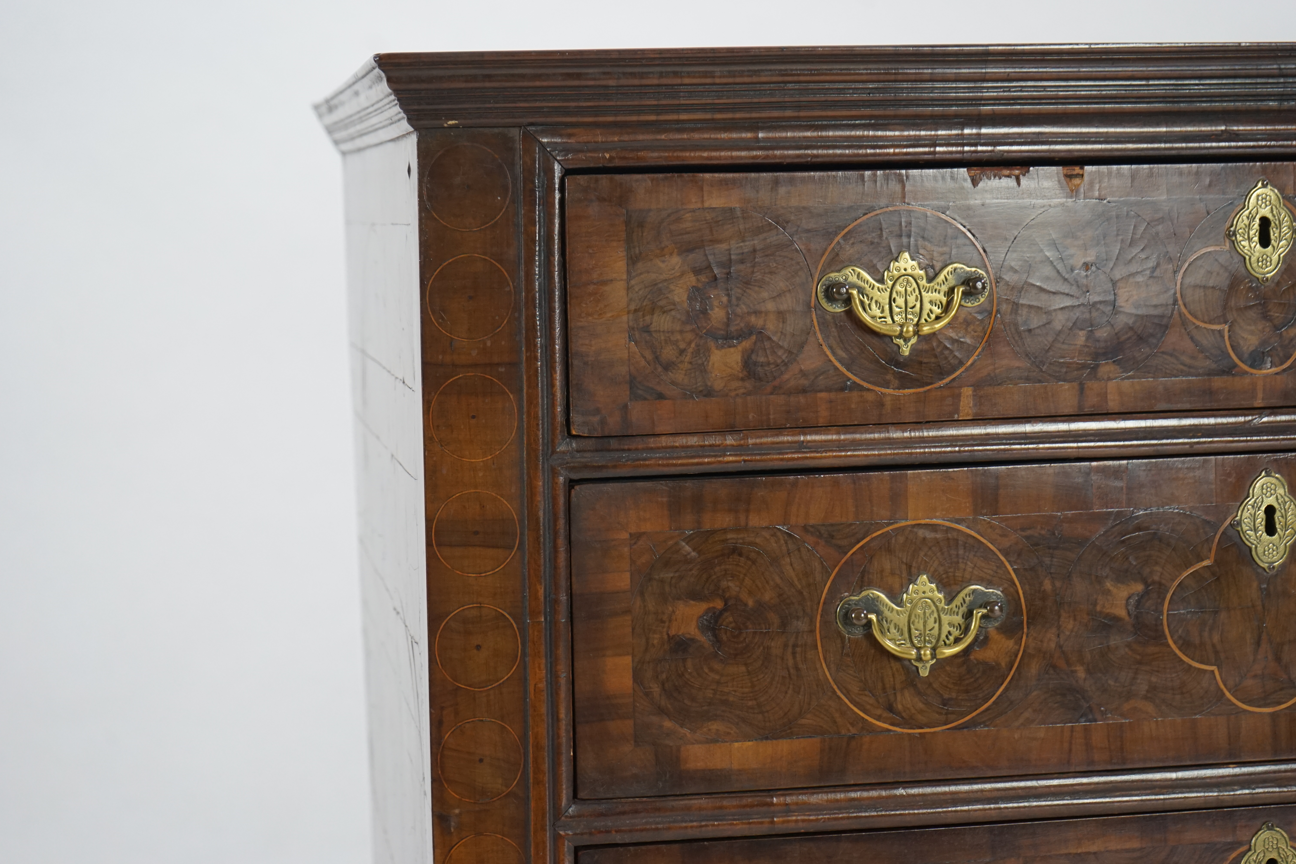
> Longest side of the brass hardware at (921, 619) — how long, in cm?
9.4 cm
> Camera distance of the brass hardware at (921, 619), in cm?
107.8 cm
